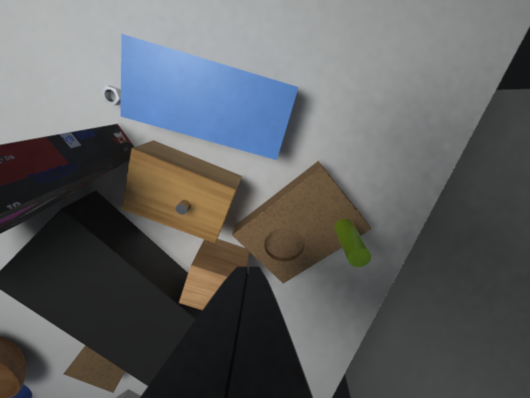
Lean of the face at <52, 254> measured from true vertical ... 90°
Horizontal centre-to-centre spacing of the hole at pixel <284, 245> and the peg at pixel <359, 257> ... 4.3 centimetres
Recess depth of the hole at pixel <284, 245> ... 0.4 centimetres
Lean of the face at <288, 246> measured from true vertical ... 90°
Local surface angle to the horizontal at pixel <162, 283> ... 90°
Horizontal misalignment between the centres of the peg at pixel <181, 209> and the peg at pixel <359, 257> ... 10.4 centimetres
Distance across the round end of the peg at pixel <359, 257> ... 1.3 centimetres
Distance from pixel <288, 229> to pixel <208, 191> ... 6.3 centimetres
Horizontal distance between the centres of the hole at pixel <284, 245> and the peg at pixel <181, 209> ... 7.2 centimetres
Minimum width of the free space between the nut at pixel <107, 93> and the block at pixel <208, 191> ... 2.8 centimetres
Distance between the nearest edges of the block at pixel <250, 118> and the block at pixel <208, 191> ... 1.5 centimetres
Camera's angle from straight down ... 24°
